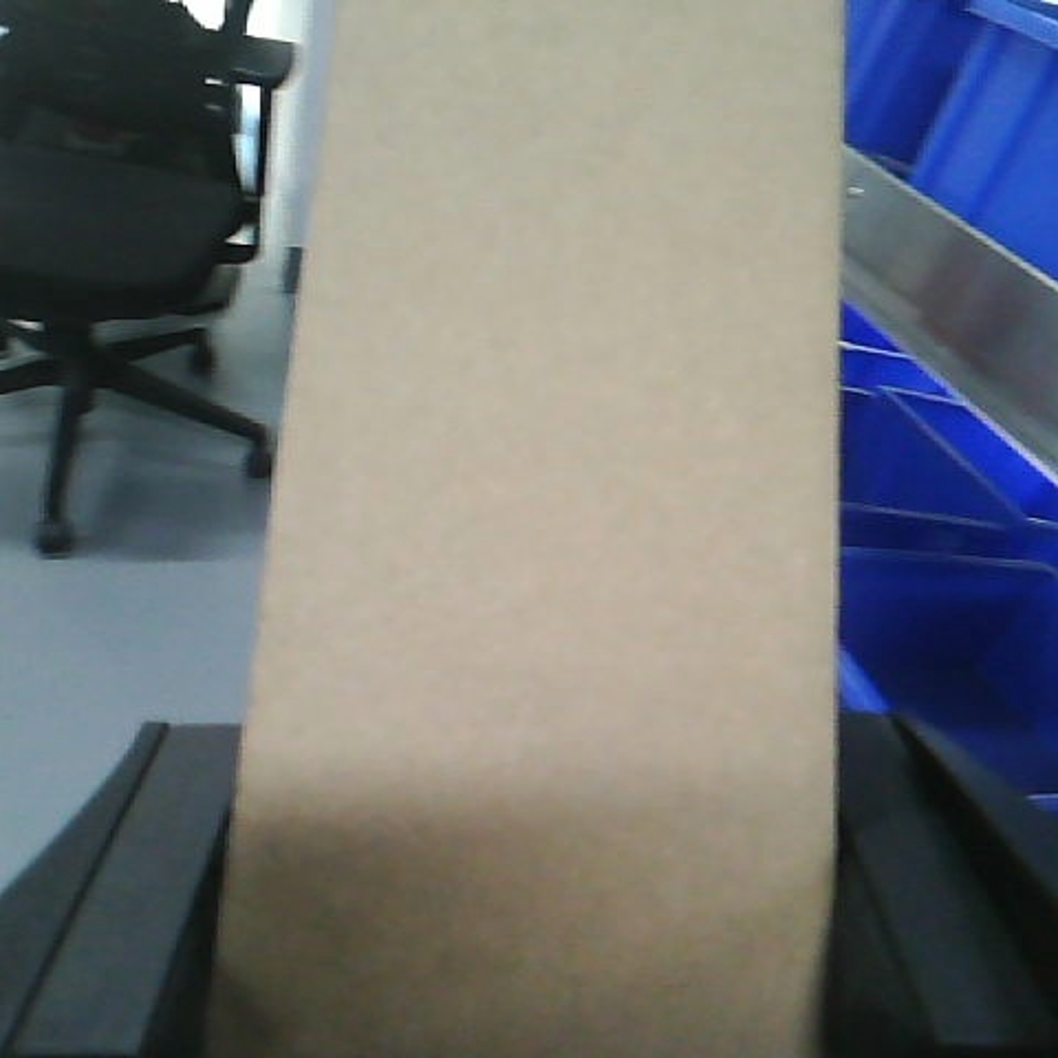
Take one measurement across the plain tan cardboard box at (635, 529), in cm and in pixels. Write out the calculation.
True size ~ 4.5 cm
Opposite edges: (269, 525), (836, 532)
Size in pixels = sqrt((836 - 269)**2 + (532 - 525)**2) = 567 px
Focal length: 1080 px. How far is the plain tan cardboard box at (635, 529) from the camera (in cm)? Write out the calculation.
Depth = focal length * true size / size in pixels = 1080 * 4.5 / 567 = 8.6 cm
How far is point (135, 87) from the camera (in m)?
1.736
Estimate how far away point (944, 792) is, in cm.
9.1
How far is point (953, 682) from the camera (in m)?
1.230
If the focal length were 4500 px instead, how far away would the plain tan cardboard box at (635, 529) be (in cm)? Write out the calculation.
Depth = focal length * true size / size in pixels = 4500 * 4.5 / 567 = 35.7 cm
